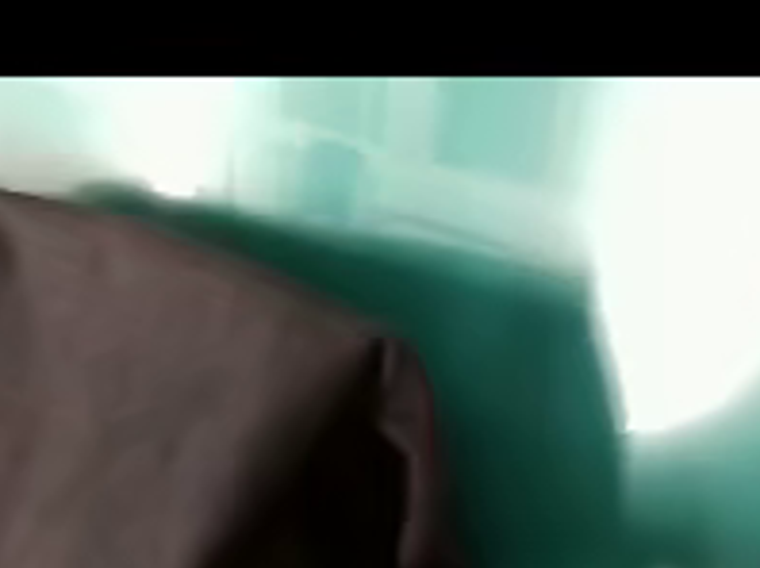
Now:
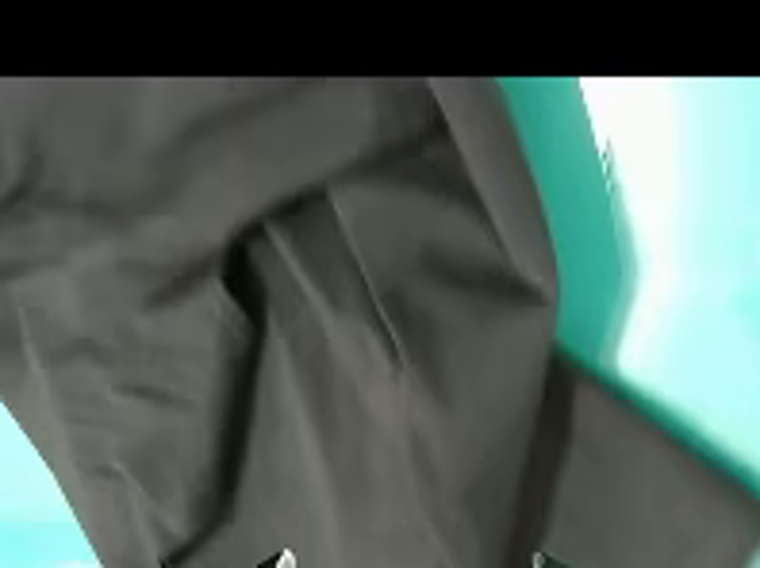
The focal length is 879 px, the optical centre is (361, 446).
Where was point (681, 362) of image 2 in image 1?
out of view
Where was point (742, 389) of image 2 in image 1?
out of view
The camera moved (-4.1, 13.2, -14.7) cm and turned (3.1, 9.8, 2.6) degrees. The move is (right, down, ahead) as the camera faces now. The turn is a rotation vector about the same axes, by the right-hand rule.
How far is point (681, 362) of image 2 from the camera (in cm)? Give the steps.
Match in image 1: out of view, so can't triangulate
Depth ≈ 31.4 cm
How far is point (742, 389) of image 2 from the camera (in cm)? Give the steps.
Match in image 1: out of view, so can't triangulate
Depth ≈ 30.9 cm
